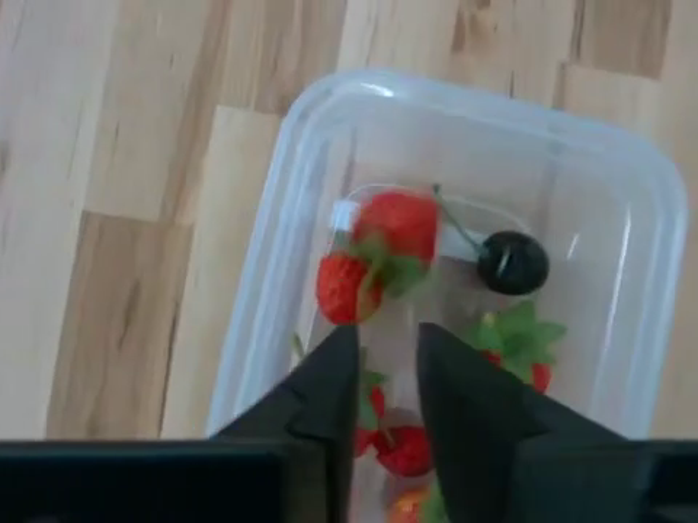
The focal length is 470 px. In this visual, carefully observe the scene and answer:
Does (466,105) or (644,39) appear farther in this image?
(644,39)

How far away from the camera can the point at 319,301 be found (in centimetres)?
16.9

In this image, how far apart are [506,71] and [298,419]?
0.178 meters

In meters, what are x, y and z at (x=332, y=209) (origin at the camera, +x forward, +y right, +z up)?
(0.187, -0.007, 0.020)

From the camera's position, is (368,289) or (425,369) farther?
(368,289)

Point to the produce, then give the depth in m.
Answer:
(391, 238), 0.162 m

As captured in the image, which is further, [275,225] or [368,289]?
[368,289]

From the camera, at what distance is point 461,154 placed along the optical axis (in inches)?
7.48

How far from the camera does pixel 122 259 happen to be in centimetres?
18.4

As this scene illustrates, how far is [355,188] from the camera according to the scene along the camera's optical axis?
188mm

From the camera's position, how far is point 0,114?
183mm

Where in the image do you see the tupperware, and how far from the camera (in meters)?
(509,112), 0.138 meters

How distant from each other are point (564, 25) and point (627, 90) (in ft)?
0.123

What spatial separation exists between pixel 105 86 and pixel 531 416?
19.3cm

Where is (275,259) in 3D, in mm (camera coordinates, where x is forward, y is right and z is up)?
(141, -22, 1)

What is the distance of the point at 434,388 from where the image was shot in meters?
0.085

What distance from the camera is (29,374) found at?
181 mm

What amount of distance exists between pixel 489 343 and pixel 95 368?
0.150m

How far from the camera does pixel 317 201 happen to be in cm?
18.7
